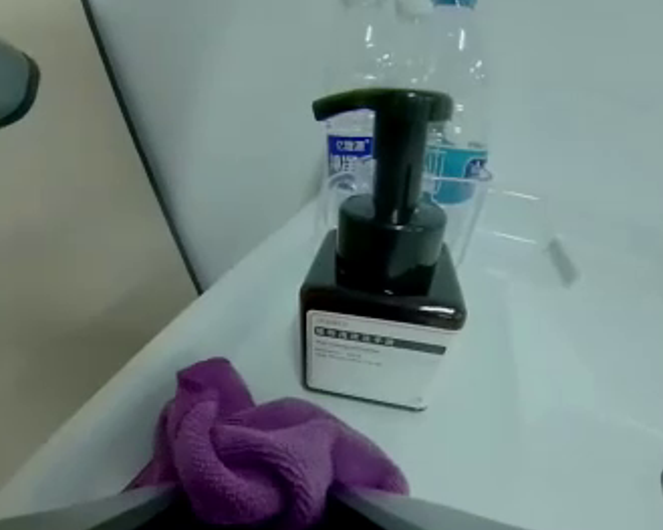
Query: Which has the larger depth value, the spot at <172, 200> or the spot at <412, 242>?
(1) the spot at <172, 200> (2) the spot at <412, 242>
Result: (1) the spot at <172, 200>
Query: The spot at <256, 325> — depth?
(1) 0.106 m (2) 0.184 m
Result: (2) 0.184 m
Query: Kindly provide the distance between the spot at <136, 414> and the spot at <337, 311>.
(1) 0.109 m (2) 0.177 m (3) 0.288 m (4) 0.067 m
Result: (1) 0.109 m
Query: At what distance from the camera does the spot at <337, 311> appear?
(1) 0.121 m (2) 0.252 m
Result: (1) 0.121 m
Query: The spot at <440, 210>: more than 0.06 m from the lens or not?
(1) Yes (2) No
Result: (1) Yes
